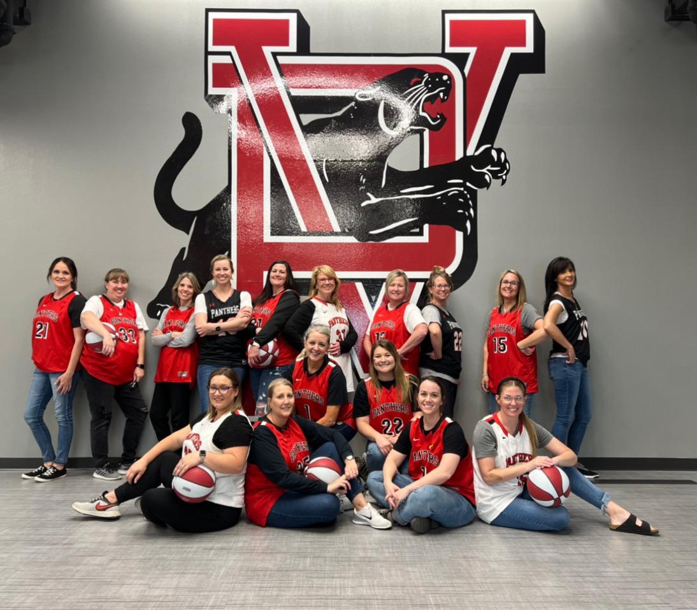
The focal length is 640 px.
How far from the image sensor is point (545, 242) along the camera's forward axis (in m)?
5.12

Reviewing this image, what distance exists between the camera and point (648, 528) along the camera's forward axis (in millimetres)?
3287

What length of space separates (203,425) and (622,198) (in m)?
3.76

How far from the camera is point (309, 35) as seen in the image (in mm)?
5156

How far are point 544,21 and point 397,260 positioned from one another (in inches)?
89.7

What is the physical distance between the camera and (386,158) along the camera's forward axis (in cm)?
515

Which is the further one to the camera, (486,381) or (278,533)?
(486,381)

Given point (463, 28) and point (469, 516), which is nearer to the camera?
point (469, 516)

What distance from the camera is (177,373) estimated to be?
4793 millimetres

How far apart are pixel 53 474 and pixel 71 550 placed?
70.4 inches

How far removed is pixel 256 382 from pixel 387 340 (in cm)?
119

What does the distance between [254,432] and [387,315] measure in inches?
65.4

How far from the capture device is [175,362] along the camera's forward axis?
15.8ft

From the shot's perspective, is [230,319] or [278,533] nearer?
[278,533]

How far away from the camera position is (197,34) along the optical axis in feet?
17.0

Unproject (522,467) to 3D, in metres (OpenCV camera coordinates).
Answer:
(0.89, 0.83, 3.27)

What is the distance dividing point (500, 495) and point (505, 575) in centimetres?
66

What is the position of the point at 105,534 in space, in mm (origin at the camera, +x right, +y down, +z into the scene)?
(-1230, 1162, 3240)

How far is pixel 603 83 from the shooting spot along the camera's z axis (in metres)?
5.16

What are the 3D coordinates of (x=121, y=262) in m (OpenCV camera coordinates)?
(-1.81, -0.34, 5.11)

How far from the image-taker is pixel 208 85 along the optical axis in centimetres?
516
